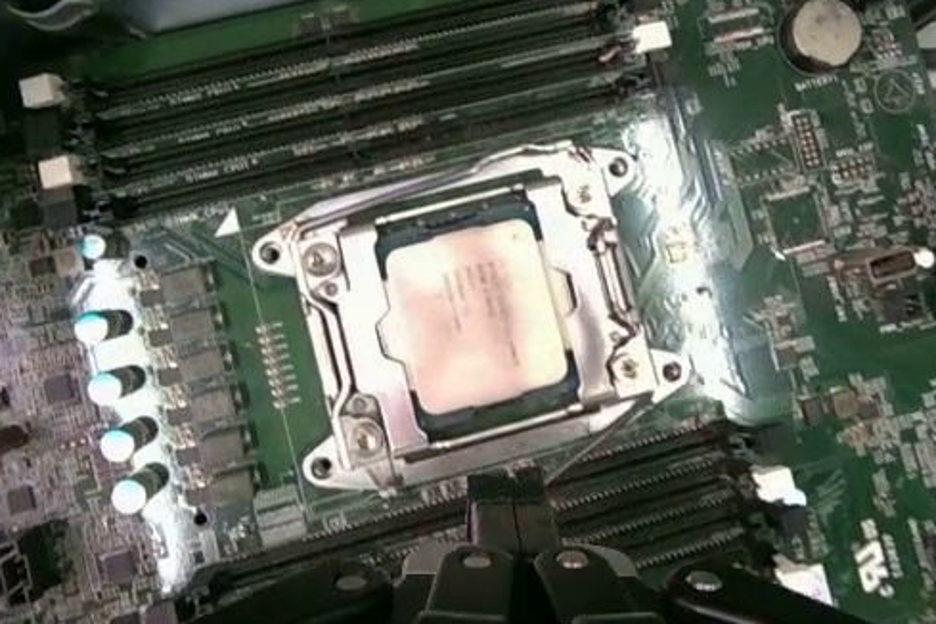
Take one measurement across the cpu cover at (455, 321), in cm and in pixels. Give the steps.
Physical size ≈ 8.2 cm
Edge pixels: (317, 359), (628, 275)
Size in the image = sqrt((628 - 317)^2 + (359 - 275)^2) = 322 px
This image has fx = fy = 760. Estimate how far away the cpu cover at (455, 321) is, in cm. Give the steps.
Distance = focal length * physical size / size in the image = 760 * 8.2 / 322 = 19.4 cm
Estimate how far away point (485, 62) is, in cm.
20.4
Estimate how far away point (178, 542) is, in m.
0.187
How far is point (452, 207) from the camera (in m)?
0.196
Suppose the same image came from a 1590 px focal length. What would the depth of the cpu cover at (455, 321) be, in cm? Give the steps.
Distance = focal length * physical size / size in the image = 1590 * 8.2 / 322 = 40.5 cm
